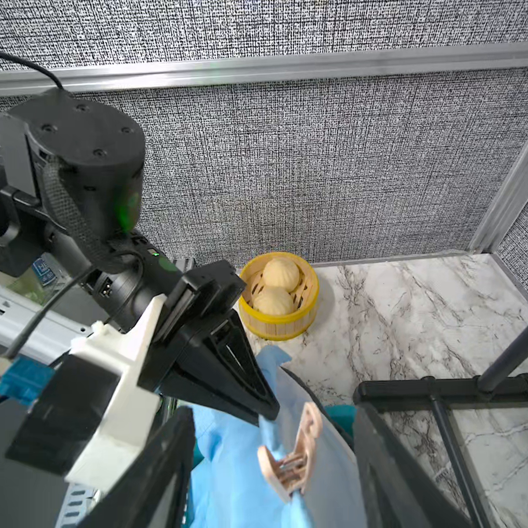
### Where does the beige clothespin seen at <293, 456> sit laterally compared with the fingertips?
Right: 9 millimeters.

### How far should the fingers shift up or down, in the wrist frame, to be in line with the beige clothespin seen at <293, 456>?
Down: 76 millimeters.

